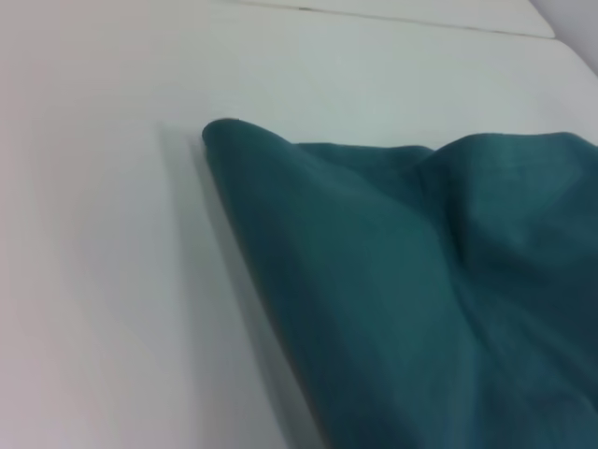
### Relative to the camera, is the spot at pixel (69, 154) nearer than the spot at pixel (407, 59)?
A. No B. Yes
B

### What's the z-distance of the spot at pixel (92, 247) from the camera?
A. 330mm B. 219mm
B

### For this image, determine the depth of the spot at pixel (504, 58).
A. 1499mm B. 930mm C. 576mm D. 2418mm
C

### What depth does the camera see the spot at pixel (199, 161) at?
A. 275mm B. 52mm C. 91mm D. 158mm
A

### Which is the more faraway one, the spot at pixel (341, 81) or the spot at pixel (559, 41)?
A. the spot at pixel (341, 81) B. the spot at pixel (559, 41)
B

